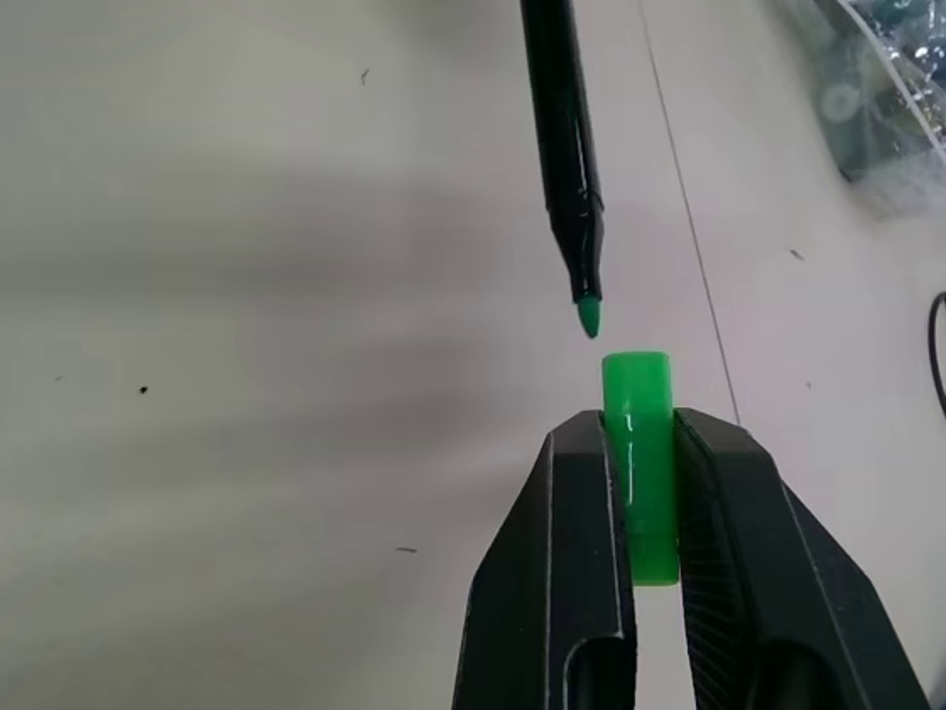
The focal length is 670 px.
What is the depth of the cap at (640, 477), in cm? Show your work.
True size ≈ 3.2 cm
Endpoints: (635, 351), (646, 586)
Apparent size = √((646 - 635)² + (586 - 351)²) = 235 px
Distance from the camera = focal length · true size / apparent size = 670 · 3.2 / 235 = 9.1 cm
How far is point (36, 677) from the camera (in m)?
0.131
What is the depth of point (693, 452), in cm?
8.2
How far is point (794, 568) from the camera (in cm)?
6.4
